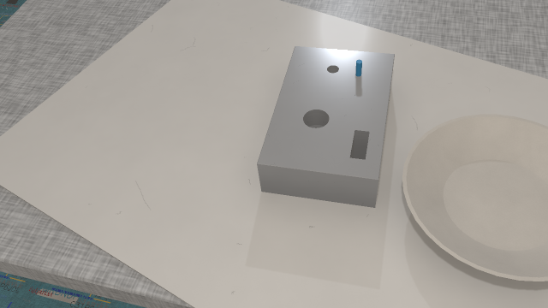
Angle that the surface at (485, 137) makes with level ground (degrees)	35
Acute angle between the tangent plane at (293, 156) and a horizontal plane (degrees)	0
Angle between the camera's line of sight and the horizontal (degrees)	49
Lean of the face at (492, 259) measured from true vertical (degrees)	56
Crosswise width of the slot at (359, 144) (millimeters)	12
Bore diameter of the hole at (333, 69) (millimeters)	11
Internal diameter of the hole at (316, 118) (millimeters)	22
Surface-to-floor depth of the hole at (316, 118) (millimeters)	19
